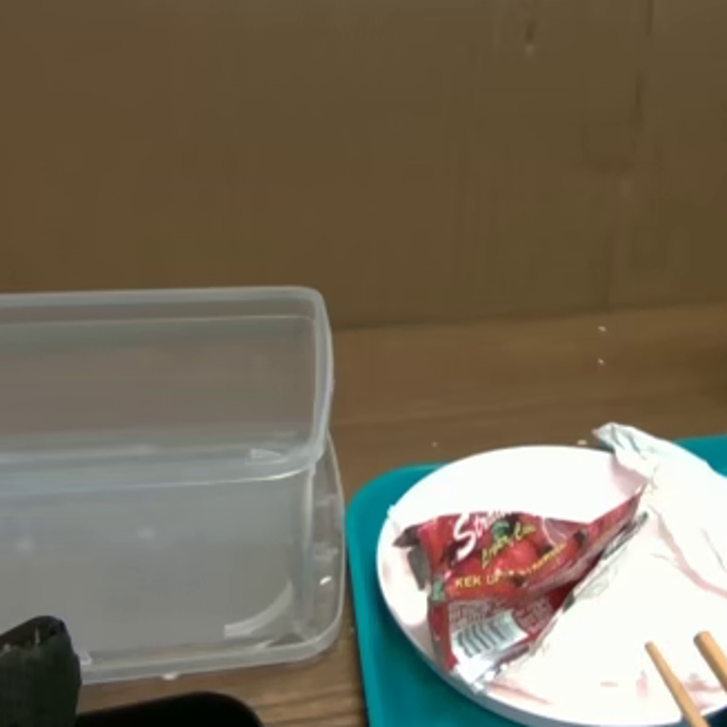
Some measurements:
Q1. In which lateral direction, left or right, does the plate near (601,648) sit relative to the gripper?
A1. right

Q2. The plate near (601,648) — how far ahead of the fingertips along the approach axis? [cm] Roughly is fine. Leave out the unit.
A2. 16

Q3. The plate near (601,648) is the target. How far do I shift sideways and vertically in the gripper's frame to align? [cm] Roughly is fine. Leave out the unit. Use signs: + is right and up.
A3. [8, -16]

